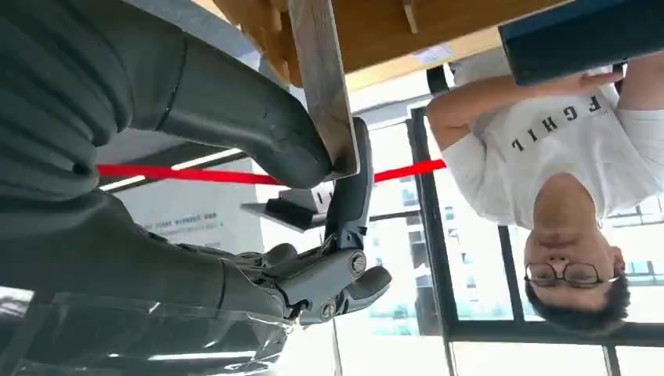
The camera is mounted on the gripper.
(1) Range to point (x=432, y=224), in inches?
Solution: Around 146.9 inches
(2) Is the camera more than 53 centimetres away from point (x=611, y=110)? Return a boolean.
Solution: True
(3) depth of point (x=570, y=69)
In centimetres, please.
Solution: Around 38.3 centimetres
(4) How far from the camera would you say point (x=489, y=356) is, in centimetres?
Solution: Around 330.8 centimetres
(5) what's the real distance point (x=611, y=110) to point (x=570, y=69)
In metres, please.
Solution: Around 0.553 metres
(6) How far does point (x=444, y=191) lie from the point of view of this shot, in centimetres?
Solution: Around 379.6 centimetres
